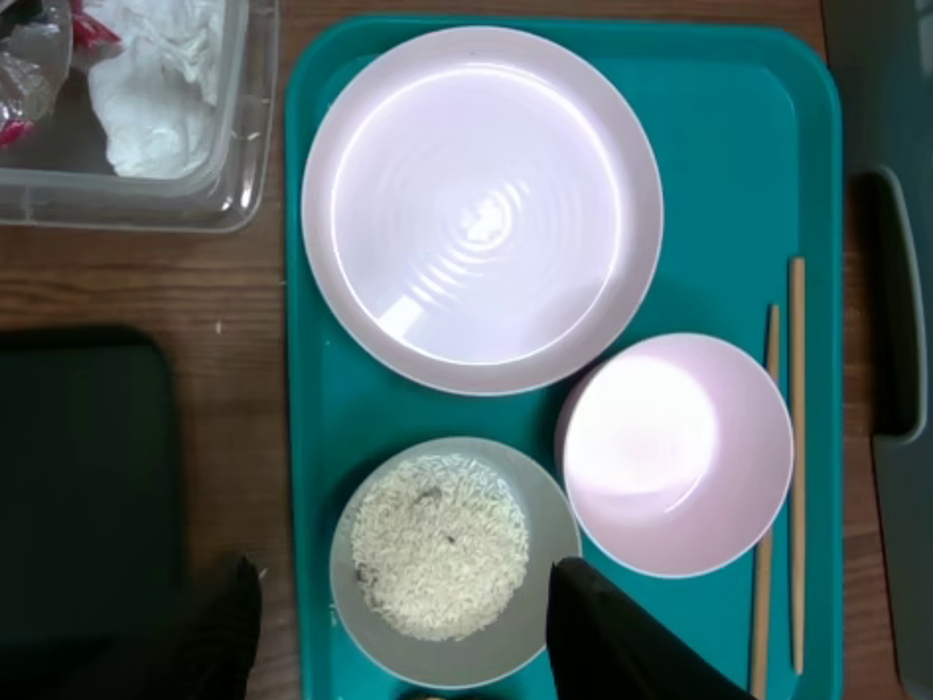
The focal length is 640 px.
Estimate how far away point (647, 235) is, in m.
0.336
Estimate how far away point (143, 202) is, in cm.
31.0
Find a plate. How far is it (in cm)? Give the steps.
Position in the image: (486, 188)
Edge pixels: (302, 210), (661, 210)
Apparent size = 661 - 302 = 359 px
True size ≈ 18.5 cm
Distance = focal length * true size / apparent size = 640 * 18.5 / 359 = 33.0 cm
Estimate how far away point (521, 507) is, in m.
0.339
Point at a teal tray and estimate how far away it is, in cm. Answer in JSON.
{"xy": [726, 87], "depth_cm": 35.7}
